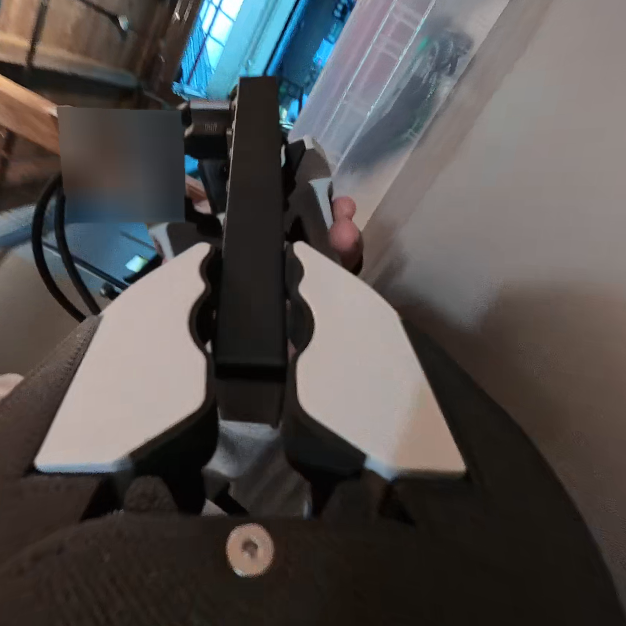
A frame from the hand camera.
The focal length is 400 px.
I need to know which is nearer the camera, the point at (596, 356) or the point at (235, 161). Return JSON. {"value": "point at (596, 356)"}
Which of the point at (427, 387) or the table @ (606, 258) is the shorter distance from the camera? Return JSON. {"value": "point at (427, 387)"}
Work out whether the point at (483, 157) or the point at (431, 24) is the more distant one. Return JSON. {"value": "point at (431, 24)"}
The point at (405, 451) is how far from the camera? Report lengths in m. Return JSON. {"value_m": 0.073}
